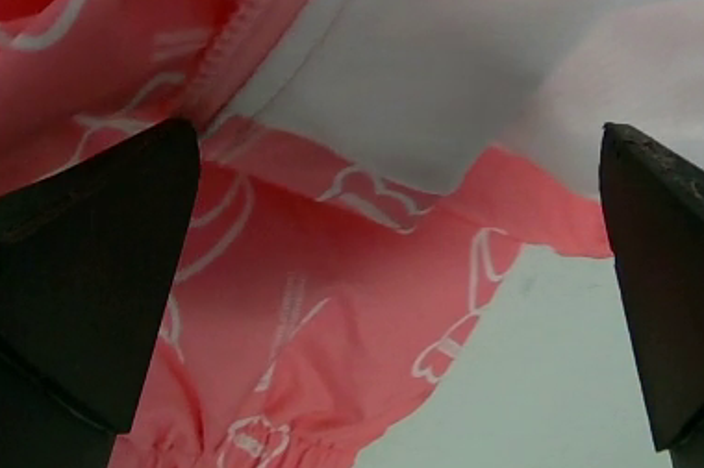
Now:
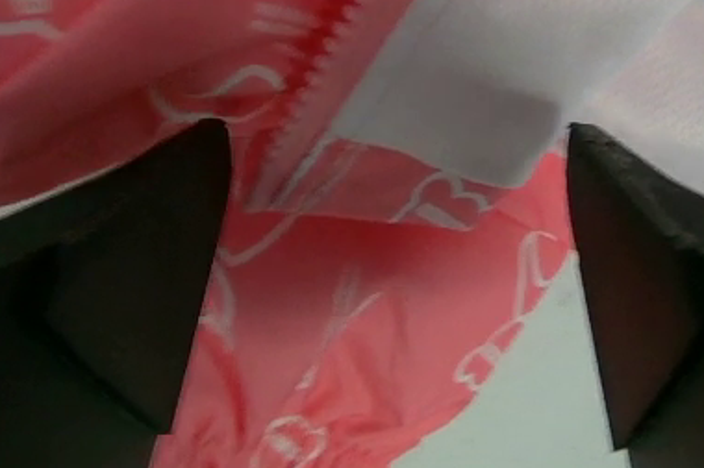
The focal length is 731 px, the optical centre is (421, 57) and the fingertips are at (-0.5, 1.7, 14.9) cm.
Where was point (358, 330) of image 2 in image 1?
[311, 332]
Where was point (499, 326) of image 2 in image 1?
[454, 321]
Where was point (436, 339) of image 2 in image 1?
[390, 336]
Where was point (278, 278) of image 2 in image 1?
[223, 290]
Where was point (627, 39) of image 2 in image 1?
[558, 49]
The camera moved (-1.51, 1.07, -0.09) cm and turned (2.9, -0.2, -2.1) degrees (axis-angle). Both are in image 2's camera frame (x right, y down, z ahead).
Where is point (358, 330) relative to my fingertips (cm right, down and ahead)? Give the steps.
In image 1: (311, 332)
Lens distortion: small
Without the rotation = (311, 332) rotated by (-2.9, 0.2, 2.1) degrees = (300, 371)
Parallax in x = 300 - 358 = -58 px
Pixels from centre = 300 - 421 = -121 px
Depth = (focal length * move right - pixels from centre * move ahead) / parallax = (731 * (-1.51) - (-121) * (-0.09)) / (-58) = (-1103.81 - 10.89) / (-58) = -1114.7 / (-58) = 19.2 cm
Right of the camera = (x - centre x) * depth / focal length = (358 - 421) * 19.2 / 731 = -1.7 cm
Down from the camera = (y - centre y) * depth / focal length = (330 - 57) * 19.2 / 731 = 7.2 cm
Offset = (right, down, depth) - fingertips = (-1.7, 7.2, 19.2) - (-0.5, 1.7, 14.9) = (-1.2, 5.5, 4.3) cm
Between the fingers? no
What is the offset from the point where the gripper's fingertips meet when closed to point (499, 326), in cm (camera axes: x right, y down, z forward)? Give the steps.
In image 1: (454, 321)
Lens distortion: small
Without the rotation = (454, 321) rotated by (-2.9, 0.2, 2.1) degrees = (447, 365)
Parallax in x = 447 - 499 = -52 px
Pixels from centre = 447 - 421 = 26 px
Depth = (focal length * move right - pixels from centre * move ahead) / parallax = (731 * (-1.51) - 26 * (-0.09)) / (-52) = (-1103.81 - (-2.34)) / (-52) = -1101.47 / (-52) = 21.2 cm
Right of the camera = (x - centre x) * depth / focal length = (499 - 421) * 21.2 / 731 = 2.3 cm
Down from the camera = (y - centre y) * depth / focal length = (326 - 57) * 21.2 / 731 = 7.8 cm
Offset = (right, down, depth) - fingertips = (2.3, 7.8, 21.2) - (-0.5, 1.7, 14.9) = (2.8, 6.1, 6.3) cm
Between the fingers? no
